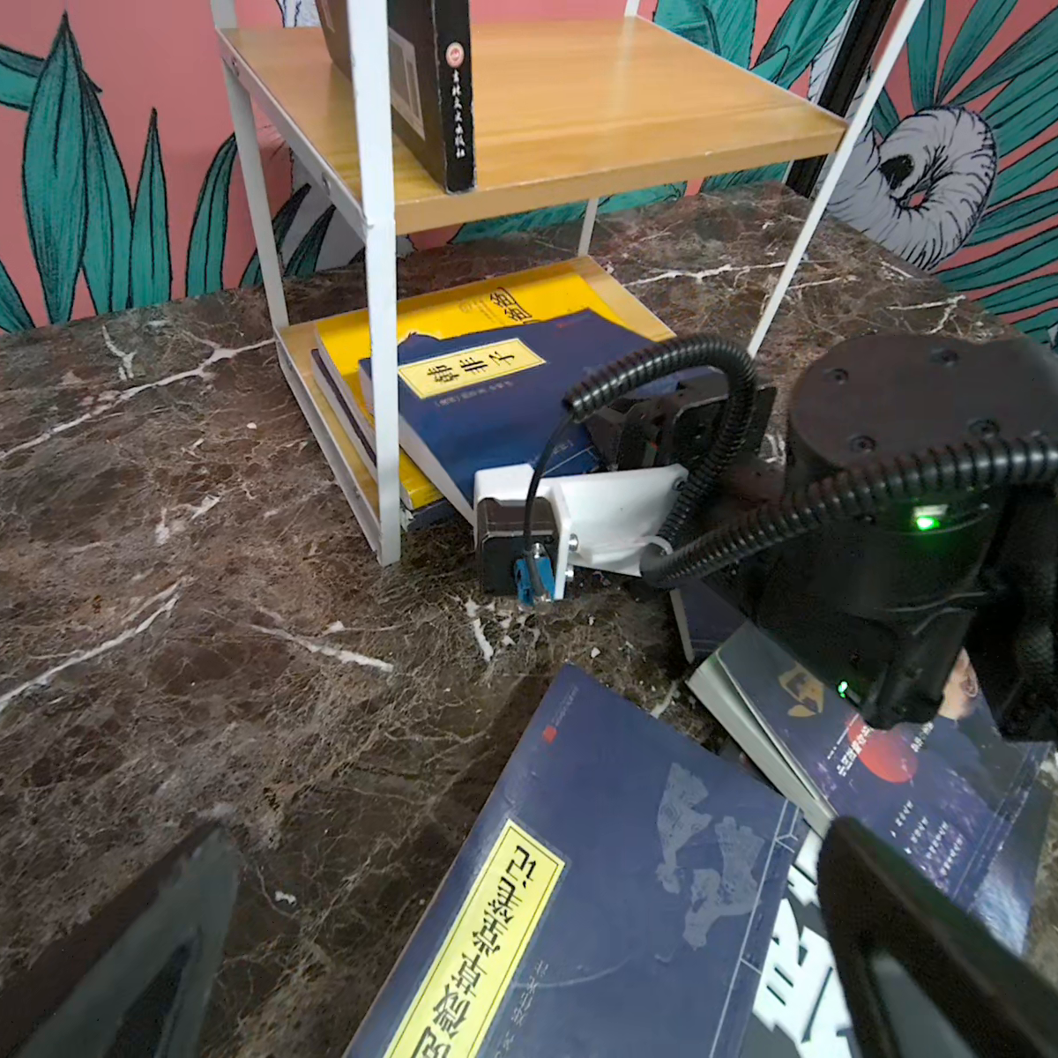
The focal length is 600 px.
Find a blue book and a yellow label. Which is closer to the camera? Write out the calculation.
Blue book: at (482, 387), depth ≈ 35.6 cm
Yellow label: at (482, 964), depth ≈ 23.5 cm
Comparison: 23.5 < 35.6
Answer: yellow label
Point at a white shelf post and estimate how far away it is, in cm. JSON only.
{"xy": [870, 93], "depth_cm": 32.1}
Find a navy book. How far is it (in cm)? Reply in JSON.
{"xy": [594, 931], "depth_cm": 24.7}
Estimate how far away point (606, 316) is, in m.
0.43
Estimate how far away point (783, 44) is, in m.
0.70
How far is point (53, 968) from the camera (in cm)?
6.6
